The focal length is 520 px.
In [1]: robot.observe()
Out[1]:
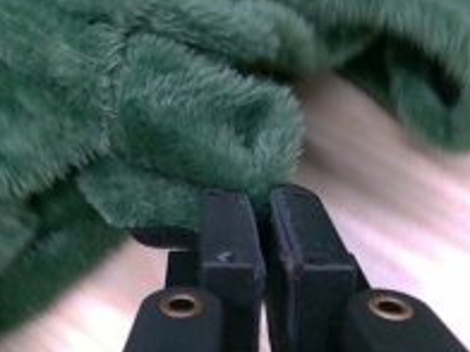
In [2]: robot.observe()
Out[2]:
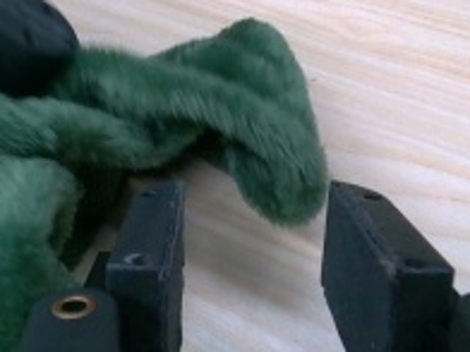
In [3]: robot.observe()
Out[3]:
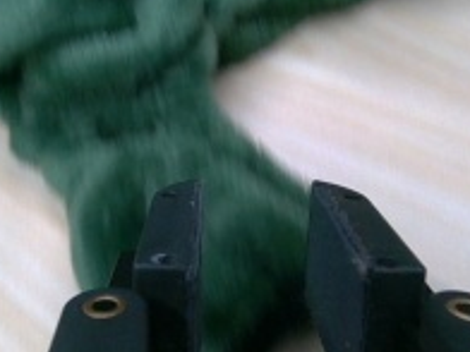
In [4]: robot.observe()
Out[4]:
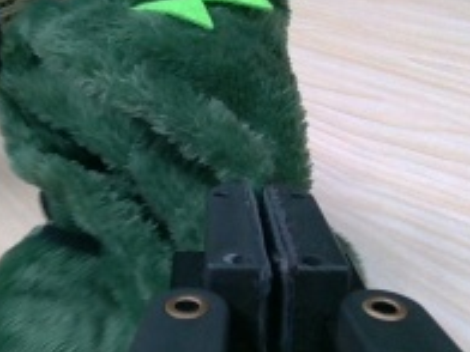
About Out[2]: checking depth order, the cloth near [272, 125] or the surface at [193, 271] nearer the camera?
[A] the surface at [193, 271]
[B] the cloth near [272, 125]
B

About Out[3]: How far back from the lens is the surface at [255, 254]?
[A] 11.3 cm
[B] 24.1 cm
A

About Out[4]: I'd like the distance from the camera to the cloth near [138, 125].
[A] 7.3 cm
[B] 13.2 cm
B

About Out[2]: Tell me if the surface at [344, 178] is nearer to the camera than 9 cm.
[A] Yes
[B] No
B

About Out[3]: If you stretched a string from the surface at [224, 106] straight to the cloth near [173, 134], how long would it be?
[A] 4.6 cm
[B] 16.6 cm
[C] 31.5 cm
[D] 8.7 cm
A

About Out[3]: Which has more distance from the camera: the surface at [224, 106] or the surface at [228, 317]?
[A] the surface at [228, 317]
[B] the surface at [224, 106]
B

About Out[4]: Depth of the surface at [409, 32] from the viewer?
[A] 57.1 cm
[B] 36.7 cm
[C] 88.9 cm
B

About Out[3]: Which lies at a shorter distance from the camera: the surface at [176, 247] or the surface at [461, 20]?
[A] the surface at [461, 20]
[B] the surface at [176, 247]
B

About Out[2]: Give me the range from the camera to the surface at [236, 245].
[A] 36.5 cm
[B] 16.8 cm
B

